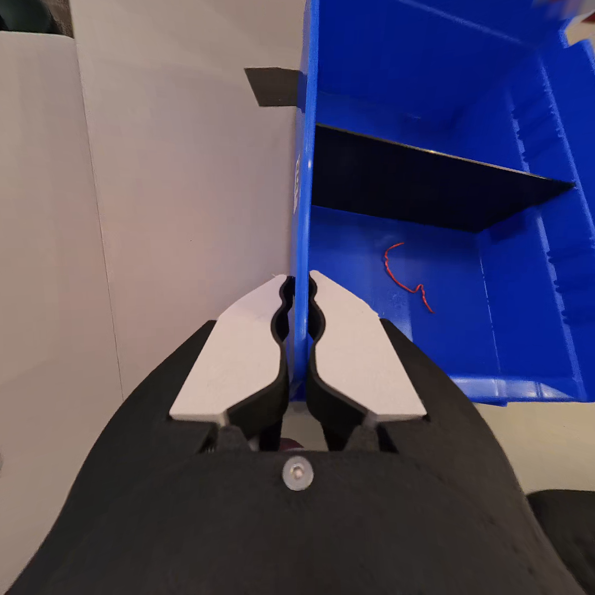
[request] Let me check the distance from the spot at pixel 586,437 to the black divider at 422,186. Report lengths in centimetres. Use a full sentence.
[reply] The actual distance between the spot at pixel 586,437 and the black divider at 422,186 is close to 25.8 cm.
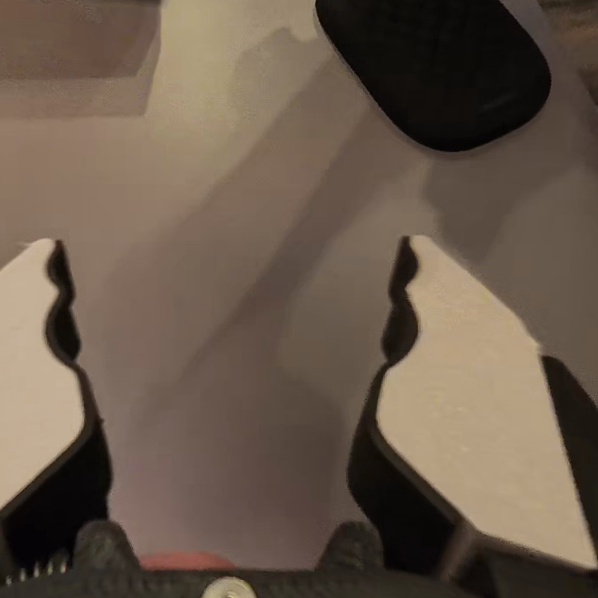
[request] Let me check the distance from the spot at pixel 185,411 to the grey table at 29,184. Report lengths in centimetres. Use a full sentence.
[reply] The actual distance between the spot at pixel 185,411 and the grey table at 29,184 is close to 18.5 cm.
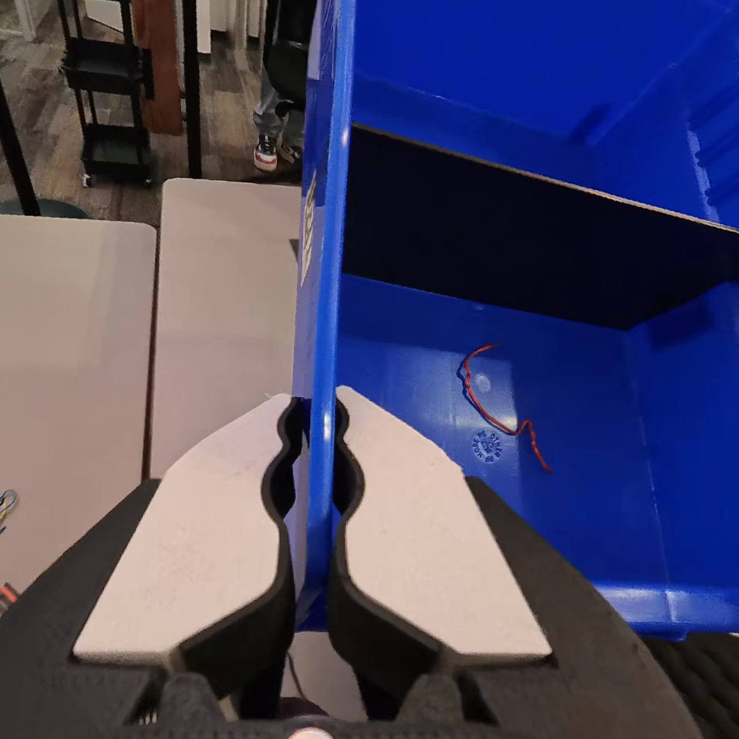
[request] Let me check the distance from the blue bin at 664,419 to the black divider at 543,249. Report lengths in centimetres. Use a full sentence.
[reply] The actual distance between the blue bin at 664,419 and the black divider at 543,249 is close to 10.8 cm.
